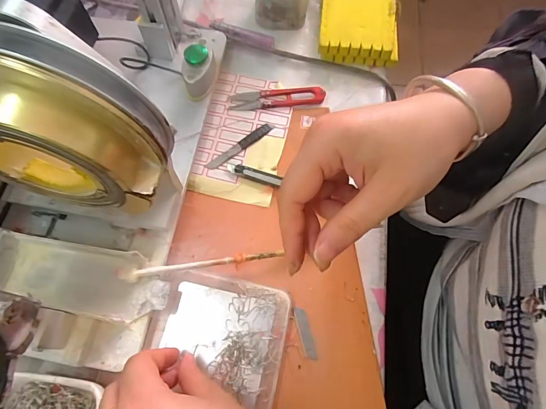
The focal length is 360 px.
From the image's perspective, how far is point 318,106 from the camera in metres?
0.380

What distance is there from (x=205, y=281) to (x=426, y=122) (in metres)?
0.211

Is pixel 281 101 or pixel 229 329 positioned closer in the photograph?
pixel 229 329

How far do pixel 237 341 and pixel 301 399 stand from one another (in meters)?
0.064

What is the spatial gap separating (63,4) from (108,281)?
0.733 feet

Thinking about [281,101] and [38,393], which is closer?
[38,393]

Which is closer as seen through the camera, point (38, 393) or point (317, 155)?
point (317, 155)

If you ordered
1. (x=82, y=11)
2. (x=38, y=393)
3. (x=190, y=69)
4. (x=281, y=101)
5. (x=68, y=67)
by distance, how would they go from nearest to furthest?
(x=68, y=67) < (x=38, y=393) < (x=82, y=11) < (x=190, y=69) < (x=281, y=101)

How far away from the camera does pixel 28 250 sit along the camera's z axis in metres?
0.294

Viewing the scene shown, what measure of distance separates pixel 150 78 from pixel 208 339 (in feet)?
0.876

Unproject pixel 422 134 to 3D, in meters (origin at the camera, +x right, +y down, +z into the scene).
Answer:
(0.083, -0.039, 0.201)

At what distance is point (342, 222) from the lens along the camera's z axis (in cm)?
20.4

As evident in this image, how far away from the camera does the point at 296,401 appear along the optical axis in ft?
0.905

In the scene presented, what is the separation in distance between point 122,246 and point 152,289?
0.045 meters

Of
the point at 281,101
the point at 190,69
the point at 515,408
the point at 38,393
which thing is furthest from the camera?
the point at 281,101

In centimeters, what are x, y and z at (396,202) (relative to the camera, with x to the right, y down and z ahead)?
(6.9, -0.1, 20.2)

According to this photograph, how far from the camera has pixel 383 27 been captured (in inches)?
15.64

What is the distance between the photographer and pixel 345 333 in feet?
0.967

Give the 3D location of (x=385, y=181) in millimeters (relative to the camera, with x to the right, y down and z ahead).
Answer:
(62, -13, 200)

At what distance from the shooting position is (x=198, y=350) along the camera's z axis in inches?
11.38

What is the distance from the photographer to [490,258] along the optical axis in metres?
0.237

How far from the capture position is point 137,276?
11.16 inches
